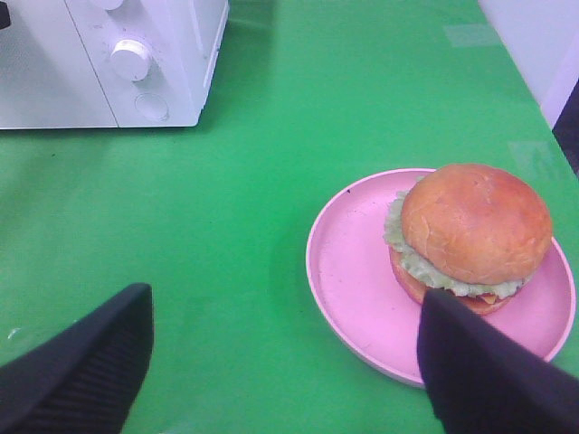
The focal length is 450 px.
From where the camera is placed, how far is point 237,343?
35.8cm

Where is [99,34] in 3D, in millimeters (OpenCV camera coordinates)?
(-178, -155, 425)

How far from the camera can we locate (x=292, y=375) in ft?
1.11

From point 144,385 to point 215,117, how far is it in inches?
12.14

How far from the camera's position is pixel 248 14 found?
0.69 metres

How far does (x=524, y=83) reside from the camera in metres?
0.54

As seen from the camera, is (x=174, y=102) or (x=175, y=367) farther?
(x=174, y=102)

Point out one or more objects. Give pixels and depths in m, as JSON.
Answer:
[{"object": "burger", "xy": [475, 221], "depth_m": 0.296}, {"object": "pink plate", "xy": [353, 272], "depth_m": 0.385}]

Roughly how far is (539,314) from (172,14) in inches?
15.72

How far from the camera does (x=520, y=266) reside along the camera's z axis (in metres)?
0.29

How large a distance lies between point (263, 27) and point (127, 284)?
43.3 centimetres

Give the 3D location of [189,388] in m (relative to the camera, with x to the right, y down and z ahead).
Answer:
(-0.074, 0.139, 0.338)

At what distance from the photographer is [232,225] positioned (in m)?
0.43

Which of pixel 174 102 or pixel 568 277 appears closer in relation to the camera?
pixel 568 277

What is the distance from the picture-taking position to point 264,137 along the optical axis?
1.668 ft

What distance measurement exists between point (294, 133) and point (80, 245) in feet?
0.81

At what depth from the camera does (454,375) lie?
0.333 feet

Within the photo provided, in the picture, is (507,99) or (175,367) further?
(507,99)
